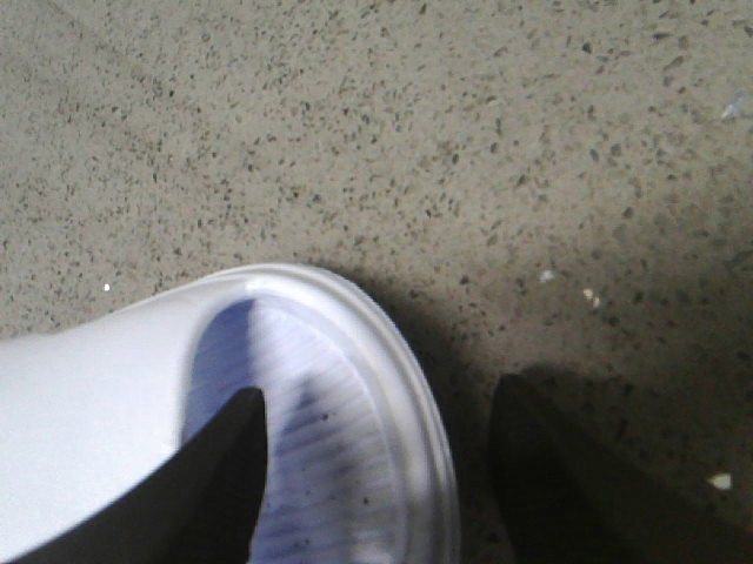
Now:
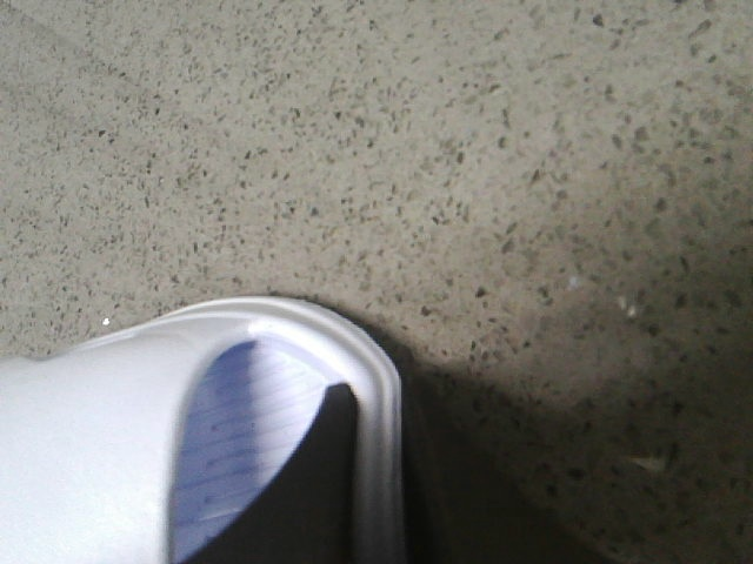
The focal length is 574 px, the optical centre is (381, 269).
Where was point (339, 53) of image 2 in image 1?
[351, 55]
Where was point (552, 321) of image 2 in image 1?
[525, 308]
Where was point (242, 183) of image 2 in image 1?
[250, 167]
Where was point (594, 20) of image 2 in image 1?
[584, 47]
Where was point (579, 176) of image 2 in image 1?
[559, 183]
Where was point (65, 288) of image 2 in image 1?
[67, 253]
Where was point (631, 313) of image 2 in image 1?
[595, 305]
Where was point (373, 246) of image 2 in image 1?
[369, 232]
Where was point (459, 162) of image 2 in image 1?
[454, 163]
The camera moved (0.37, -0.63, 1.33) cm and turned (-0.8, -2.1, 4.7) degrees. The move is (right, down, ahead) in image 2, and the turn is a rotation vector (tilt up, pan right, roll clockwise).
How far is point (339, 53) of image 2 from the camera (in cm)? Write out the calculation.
Same point in image 1: (351, 55)
Lens distortion: small
Corrected for the turn = (351, 55) rotated by (0.8, 2.1, -4.7) degrees = (354, 49)
Shift in x = 354 - 339 = 15 px
Pixels from centre = 354 - 381 = -27 px
Depth = (focal length · move right - pixels from centre · move ahead) / shift = (574 · 0.37 - (-27) · 1.33) / 15 = (212.38 - (-35.91)) / 15 = 248.29 / 15 = 16.6 cm
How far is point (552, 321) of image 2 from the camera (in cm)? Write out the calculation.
Same point in image 1: (525, 308)
Lens distortion: small
Corrected for the turn = (525, 308) rotated by (0.8, 2.1, -4.7) degrees = (550, 287)
Shift in y = 287 - 321 = -34 px
Pixels from centre = 287 - 269 = 18 px
Depth = (focal length · move down - pixels from centre · move ahead) / shift = (574 · (-0.63) - 18 · 1.33) / (-34) = (-361.62 - 23.94) / (-34) = -385.56 / (-34) = 11.3 cm
